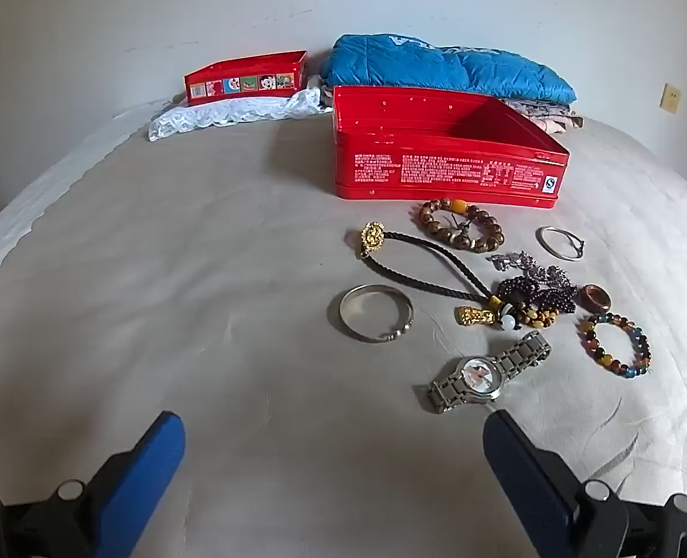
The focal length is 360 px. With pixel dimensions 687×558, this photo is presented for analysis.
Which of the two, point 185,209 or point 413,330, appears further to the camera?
point 185,209

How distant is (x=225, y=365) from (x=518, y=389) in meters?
0.18

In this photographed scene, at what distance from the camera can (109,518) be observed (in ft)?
0.17

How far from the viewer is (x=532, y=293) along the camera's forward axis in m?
0.24

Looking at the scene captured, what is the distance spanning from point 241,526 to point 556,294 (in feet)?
0.87

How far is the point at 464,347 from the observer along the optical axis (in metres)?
0.22

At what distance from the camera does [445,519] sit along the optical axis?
0.14 m

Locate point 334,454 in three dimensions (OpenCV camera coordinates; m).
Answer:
(-0.005, 0.089, 0.170)

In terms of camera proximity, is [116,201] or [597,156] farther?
[597,156]

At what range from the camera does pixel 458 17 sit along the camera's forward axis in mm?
688

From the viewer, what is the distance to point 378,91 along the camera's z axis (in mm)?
483

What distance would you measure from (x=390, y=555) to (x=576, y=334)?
0.652 feet

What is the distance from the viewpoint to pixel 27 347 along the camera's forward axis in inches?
8.55

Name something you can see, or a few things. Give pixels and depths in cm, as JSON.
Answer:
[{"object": "watch", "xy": [481, 377], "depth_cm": 19.8}]

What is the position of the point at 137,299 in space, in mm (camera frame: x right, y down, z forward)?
(-164, 13, 256)

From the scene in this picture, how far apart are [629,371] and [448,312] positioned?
148 millimetres

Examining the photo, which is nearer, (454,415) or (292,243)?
(454,415)

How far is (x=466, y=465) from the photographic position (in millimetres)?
163
